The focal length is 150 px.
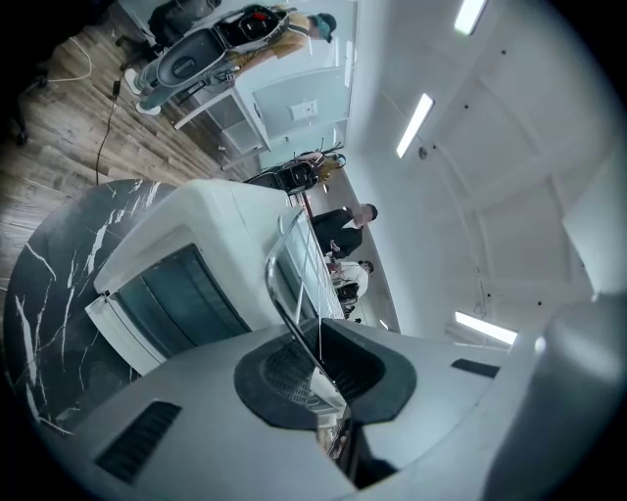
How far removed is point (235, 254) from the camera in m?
0.08

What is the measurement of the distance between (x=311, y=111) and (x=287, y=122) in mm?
496

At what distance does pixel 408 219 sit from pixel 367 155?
190.4 cm

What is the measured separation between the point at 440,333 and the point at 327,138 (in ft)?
18.35

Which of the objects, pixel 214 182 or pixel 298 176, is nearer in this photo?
pixel 214 182

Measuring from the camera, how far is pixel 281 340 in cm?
7.2

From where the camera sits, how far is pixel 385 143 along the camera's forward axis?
287.7 cm

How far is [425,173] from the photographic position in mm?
2509

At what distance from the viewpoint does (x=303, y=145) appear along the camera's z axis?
9.933 ft

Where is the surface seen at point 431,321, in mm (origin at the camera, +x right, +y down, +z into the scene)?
(2825, 1811, 2883)

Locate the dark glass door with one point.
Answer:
[187, 303]

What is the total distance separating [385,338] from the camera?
69 millimetres

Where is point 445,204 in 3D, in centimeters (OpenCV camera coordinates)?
(255.0, -87.9, 232.8)

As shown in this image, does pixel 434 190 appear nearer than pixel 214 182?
No

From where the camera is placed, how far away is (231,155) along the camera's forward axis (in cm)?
213.3

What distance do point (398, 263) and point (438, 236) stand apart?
111.1cm

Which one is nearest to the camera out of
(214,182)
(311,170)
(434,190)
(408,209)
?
(214,182)

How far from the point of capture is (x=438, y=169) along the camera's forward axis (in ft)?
7.23
